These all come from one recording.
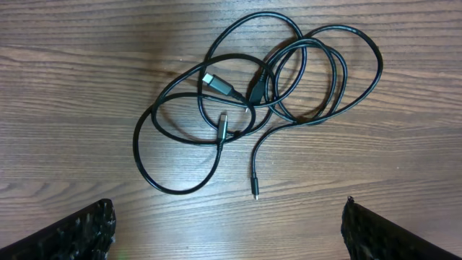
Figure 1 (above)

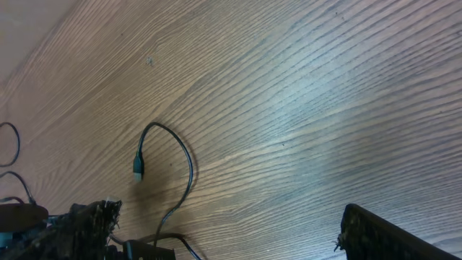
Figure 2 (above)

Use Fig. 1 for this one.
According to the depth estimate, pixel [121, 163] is 29.2 cm from the camera.
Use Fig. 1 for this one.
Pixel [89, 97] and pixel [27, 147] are 10.1 cm apart.
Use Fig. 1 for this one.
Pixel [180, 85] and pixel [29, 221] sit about 28.4 cm from each other.
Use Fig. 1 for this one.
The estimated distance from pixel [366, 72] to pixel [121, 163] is 31.7 cm.
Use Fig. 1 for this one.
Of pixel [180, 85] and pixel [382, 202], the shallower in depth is pixel [180, 85].
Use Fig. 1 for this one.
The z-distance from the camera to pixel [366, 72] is 27.7 cm.
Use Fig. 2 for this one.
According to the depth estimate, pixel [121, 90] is 40.7 cm from the camera.
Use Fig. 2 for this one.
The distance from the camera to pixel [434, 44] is 23.3 cm.
